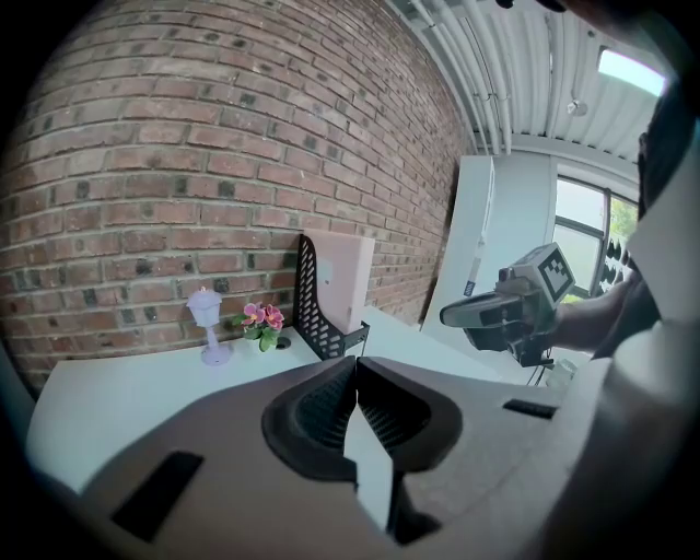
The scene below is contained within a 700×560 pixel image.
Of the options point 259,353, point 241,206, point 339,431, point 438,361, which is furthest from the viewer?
point 438,361

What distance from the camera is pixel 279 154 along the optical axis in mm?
346

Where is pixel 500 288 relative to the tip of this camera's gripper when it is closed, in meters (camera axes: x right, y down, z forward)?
(0.211, -0.038, 0.085)

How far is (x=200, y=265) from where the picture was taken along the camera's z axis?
1.007ft

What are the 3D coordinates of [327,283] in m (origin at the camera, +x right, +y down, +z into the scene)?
(-0.057, 0.014, 0.386)

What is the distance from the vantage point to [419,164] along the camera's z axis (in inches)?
30.31

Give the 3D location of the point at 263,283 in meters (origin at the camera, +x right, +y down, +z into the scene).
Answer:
(-0.249, 0.016, 0.432)

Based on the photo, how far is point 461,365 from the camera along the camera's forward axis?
0.45m

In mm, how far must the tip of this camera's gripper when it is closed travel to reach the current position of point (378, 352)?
424

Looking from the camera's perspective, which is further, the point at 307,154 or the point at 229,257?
the point at 307,154

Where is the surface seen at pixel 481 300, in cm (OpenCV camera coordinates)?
(17.4, 3.0, 18.6)

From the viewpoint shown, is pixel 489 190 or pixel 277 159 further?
pixel 489 190

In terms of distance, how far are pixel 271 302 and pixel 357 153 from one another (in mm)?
573

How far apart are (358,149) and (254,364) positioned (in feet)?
2.41

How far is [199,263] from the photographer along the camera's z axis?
0.30 metres

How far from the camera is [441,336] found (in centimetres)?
132.0

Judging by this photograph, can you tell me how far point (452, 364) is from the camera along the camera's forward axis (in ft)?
1.51

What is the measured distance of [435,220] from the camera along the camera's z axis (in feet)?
3.63

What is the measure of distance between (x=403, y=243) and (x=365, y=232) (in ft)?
1.04

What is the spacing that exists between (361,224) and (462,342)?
51.42 inches

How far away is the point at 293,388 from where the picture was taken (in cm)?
6.5

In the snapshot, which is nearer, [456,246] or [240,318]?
[240,318]

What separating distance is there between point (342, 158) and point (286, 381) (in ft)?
1.96

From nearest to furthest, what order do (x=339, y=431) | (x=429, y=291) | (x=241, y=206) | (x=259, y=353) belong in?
(x=339, y=431), (x=241, y=206), (x=259, y=353), (x=429, y=291)

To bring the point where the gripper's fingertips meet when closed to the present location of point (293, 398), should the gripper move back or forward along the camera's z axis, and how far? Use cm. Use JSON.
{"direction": "back", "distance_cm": 5.2}

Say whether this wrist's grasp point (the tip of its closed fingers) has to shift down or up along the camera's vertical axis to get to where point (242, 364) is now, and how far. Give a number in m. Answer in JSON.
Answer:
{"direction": "down", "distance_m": 0.160}

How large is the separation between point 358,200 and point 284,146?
30.7cm
